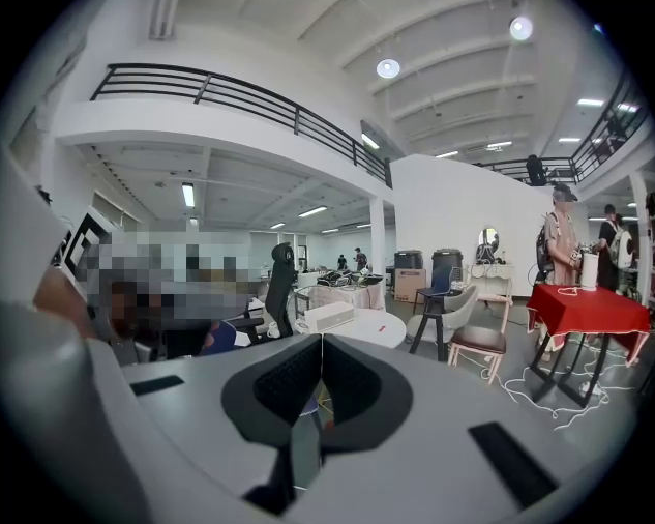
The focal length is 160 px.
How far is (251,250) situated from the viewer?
504.0cm

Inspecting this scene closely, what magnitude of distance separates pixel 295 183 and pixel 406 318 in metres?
3.33

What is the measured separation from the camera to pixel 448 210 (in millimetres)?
2992

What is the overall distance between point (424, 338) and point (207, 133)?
272.8 cm

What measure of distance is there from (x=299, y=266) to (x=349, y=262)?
1.89 metres

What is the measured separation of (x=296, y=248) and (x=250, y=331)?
469.1 centimetres

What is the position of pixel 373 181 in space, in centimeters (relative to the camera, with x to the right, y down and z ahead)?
(104.1, -182.3, 326.0)

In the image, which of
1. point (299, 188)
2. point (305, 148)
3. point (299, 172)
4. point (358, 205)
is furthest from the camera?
point (358, 205)

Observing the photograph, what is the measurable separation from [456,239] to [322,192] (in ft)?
10.95

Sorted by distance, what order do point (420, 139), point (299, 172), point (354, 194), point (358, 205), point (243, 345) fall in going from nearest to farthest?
point (243, 345), point (299, 172), point (354, 194), point (358, 205), point (420, 139)

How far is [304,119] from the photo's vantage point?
7.197 feet

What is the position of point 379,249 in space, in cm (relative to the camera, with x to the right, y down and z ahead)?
(116.2, -28.9, 341.5)

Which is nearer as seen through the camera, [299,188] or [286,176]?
[286,176]

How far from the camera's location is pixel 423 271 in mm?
2783

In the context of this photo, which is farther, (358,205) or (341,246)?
(341,246)

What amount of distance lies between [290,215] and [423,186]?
4.04m

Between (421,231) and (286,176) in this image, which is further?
(421,231)

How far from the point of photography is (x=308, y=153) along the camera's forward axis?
205.6 centimetres

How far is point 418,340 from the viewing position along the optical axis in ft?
3.07

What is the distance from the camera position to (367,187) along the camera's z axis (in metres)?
3.09

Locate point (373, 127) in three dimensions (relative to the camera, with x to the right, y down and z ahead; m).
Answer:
(1.427, -4.147, 3.865)

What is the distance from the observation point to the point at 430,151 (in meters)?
5.40

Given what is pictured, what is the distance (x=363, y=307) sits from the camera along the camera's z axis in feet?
5.25
